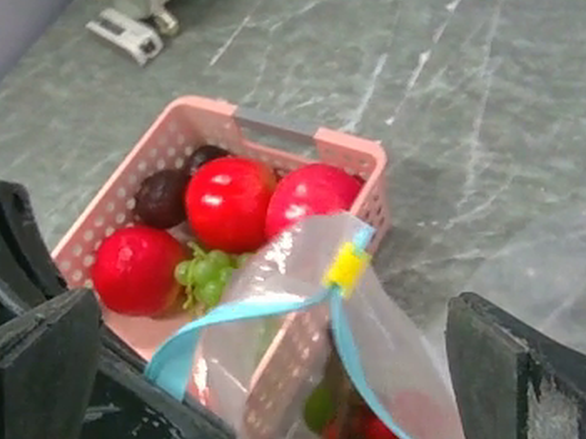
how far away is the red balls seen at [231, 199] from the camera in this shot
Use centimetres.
50.3 cm

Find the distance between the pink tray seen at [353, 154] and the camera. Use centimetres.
48.4 cm

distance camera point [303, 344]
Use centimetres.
41.9 cm

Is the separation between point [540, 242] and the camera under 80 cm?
Yes

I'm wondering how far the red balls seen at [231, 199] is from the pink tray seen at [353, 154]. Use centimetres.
9.9 cm

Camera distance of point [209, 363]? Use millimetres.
201 mm

